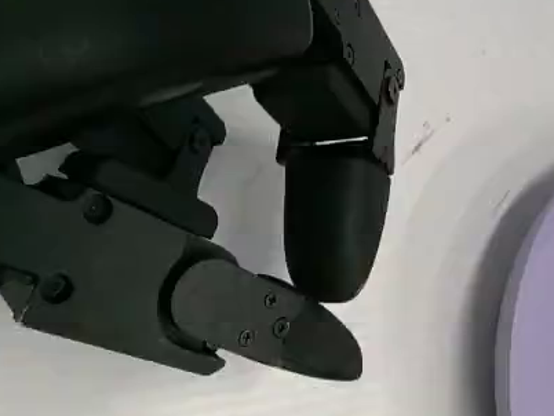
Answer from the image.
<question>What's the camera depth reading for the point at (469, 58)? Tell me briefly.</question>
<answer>Somewhere near 22.8 centimeters.</answer>
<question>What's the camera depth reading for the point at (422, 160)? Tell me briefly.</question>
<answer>Somewhere near 21.3 centimeters.</answer>
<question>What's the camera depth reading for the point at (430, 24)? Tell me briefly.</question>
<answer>Somewhere near 22.4 centimeters.</answer>
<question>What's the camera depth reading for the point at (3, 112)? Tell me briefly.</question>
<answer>Somewhere near 5.9 centimeters.</answer>
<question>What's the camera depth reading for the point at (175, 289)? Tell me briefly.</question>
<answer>Somewhere near 9.3 centimeters.</answer>
